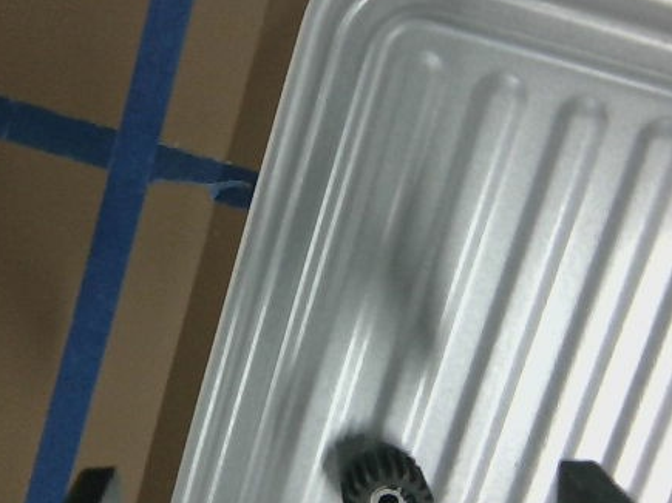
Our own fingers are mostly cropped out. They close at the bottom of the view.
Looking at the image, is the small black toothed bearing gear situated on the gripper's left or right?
right

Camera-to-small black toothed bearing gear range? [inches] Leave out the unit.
7

